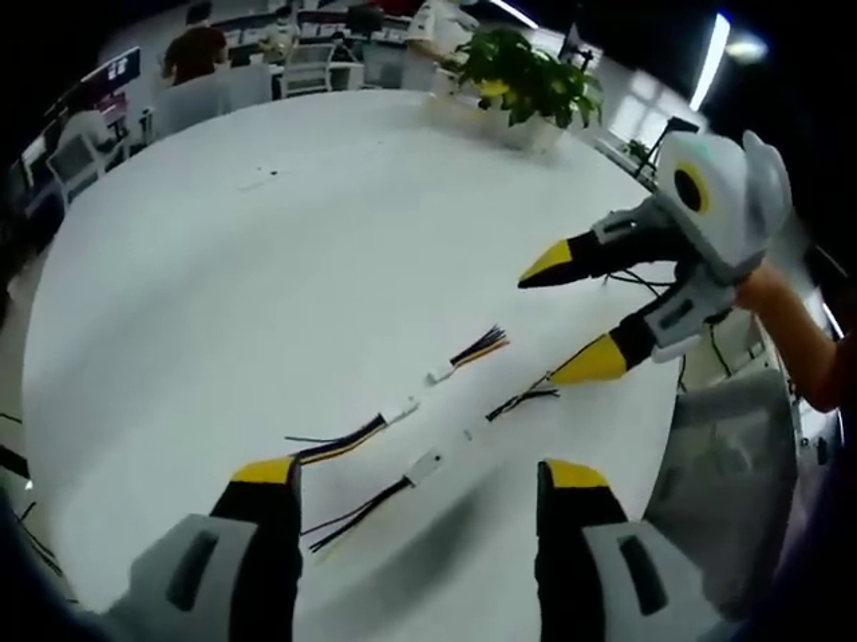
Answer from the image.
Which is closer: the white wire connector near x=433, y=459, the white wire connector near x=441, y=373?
white wire connector near x=433, y=459
